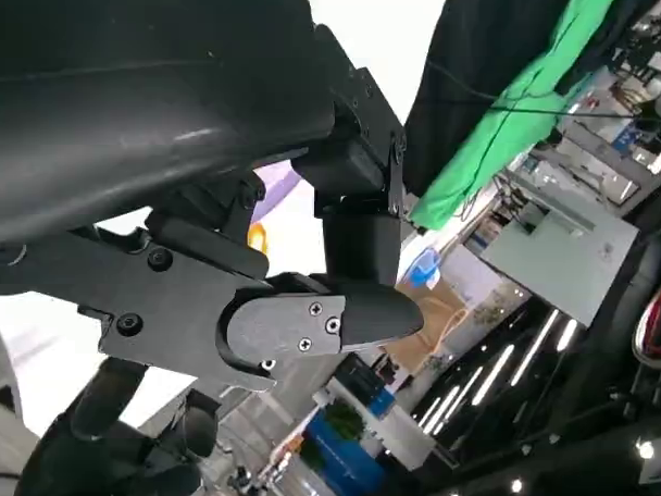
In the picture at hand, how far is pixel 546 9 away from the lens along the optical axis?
0.539 m

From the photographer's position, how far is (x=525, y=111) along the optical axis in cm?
71.8

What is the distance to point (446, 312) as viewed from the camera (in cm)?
136.9

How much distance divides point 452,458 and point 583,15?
4394 mm

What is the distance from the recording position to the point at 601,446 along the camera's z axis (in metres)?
2.290

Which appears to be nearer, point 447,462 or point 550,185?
point 550,185

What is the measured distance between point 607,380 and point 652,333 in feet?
1.640

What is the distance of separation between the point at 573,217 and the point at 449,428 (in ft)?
13.506

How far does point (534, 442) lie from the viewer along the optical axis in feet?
9.666

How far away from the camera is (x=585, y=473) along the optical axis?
95.78 inches

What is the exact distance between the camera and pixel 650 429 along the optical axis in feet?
6.819

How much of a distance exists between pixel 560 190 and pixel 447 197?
1.674 feet

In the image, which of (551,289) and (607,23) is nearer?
(607,23)

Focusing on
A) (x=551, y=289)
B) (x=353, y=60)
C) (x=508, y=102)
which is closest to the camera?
(x=353, y=60)

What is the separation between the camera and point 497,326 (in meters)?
4.855

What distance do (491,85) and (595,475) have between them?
2.675m

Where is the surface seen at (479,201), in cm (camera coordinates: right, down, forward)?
(45.4, -14.1, 129.0)

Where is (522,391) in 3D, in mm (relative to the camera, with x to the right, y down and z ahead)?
(1747, 1309, 3828)

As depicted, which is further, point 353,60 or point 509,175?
point 509,175

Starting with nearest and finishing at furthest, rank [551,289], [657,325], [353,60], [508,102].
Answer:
[353,60], [508,102], [551,289], [657,325]

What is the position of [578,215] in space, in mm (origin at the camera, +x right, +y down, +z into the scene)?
(624, -81, 1054)

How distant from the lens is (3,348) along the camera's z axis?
323mm

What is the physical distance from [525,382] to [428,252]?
3220 millimetres
